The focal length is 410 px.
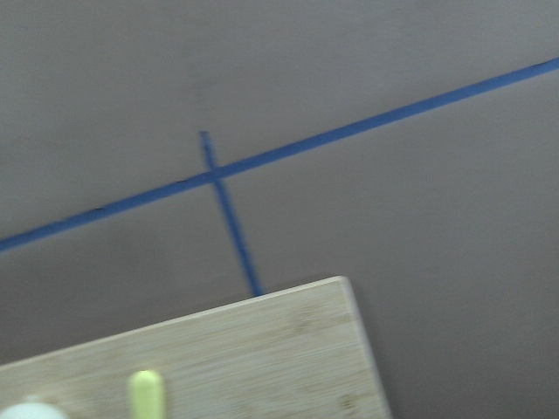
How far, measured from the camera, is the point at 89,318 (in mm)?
330

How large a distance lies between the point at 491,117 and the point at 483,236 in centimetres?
10.3

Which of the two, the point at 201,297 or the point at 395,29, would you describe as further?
the point at 395,29

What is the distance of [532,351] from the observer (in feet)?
1.075

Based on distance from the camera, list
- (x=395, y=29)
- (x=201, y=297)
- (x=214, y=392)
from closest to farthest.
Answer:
(x=214, y=392)
(x=201, y=297)
(x=395, y=29)

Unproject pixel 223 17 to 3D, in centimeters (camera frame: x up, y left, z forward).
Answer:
(17.1, 5.0, 35.8)

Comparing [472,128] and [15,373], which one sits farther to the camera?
[472,128]

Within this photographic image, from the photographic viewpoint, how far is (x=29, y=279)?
333 mm

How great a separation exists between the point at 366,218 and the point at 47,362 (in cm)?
27.5

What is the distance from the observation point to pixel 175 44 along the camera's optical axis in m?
0.355

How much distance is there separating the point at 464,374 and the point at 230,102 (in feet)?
0.972

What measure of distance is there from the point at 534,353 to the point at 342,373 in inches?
6.30

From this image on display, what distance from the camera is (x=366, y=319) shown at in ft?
1.082

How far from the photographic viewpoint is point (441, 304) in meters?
0.332

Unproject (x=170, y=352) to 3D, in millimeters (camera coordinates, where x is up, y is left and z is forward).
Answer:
(-107, 83, 311)

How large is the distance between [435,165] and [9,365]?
14.84 inches

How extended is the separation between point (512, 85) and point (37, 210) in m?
0.419

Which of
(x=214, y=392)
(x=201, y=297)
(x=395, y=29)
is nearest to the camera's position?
(x=214, y=392)

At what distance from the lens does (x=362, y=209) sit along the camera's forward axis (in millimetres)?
340

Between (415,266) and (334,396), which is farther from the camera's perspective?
(415,266)

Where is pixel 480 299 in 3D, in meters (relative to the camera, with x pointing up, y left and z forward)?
(-0.072, -0.164, 0.332)

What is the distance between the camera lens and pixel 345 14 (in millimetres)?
358

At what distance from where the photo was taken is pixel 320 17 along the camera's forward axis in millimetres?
358
